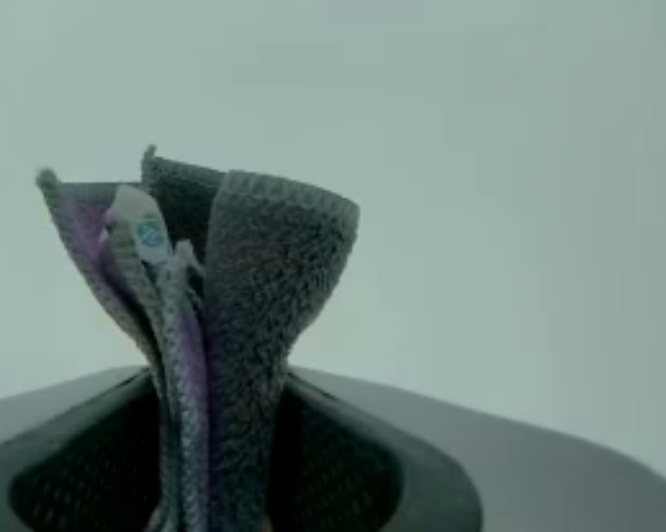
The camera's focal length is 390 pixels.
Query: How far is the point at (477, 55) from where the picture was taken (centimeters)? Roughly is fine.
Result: Roughly 52 centimeters
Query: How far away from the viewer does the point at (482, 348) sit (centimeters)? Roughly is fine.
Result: Roughly 52 centimeters
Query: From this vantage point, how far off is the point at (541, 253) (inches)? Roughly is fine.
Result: Roughly 20 inches
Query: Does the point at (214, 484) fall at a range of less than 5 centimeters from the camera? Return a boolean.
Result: False
